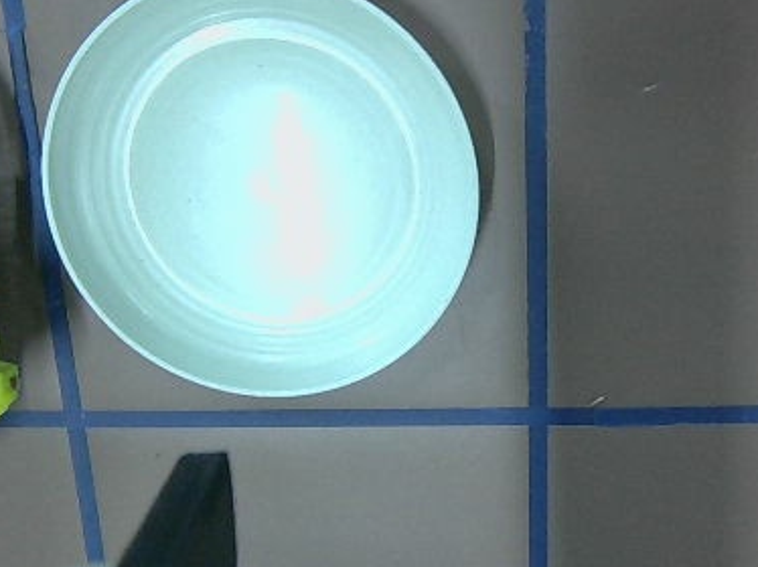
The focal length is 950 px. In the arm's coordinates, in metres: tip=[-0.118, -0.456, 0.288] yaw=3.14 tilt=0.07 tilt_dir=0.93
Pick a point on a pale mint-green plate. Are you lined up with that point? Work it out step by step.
Pale mint-green plate: at (258, 173)
Spot straight below the gripper: (512, 160)
Gap right in the picture ≈ -0.118 m
Gap up in the picture ≈ -0.003 m
Picture right, in the arm's axes = (cos(yaw), sin(yaw)) = (cos(3.14), sin(3.14)) = (-1.000, 0.002)
Picture up, in the arm's axes = (-sin(yaw), cos(yaw)) = (-0.002, -1.000)
Move = gap right · picture right + gap up · picture up = -0.118 · (-1.000, 0.002) + (-0.003) · (-0.002, -1.000) = (0.118, 0.003) m
New position = tip + move = (-0.118, -0.456) + (0.118, 0.003) = (0.000, -0.453) m
Distance to move = √(0.118² + 0.003²) = 0.118 m
Lined up (within 0.02 m)? 0.118 ≥ 0.02, so no
